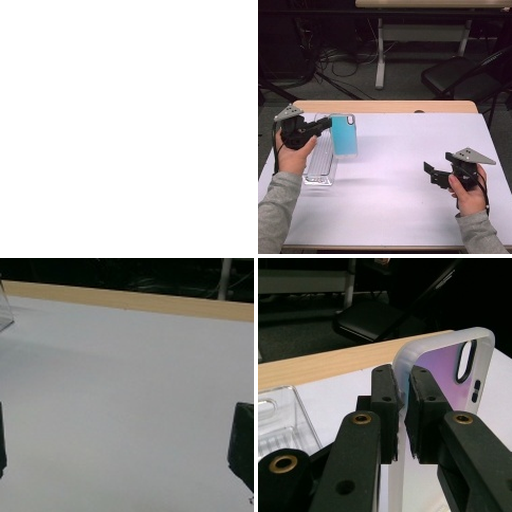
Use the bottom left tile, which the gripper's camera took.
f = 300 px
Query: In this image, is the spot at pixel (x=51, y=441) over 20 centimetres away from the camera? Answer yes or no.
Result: yes
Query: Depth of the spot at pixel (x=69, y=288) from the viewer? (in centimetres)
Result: About 56.6 centimetres.
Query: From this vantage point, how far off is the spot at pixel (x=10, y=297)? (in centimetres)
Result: About 51.9 centimetres from the camera.
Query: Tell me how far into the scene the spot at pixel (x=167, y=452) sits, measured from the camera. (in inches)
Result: It's roughly 9.7 inches from the lens.
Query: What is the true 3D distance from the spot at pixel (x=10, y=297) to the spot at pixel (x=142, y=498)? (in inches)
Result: Roughly 17.6 inches.
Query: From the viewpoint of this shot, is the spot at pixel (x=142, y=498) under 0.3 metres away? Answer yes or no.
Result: yes
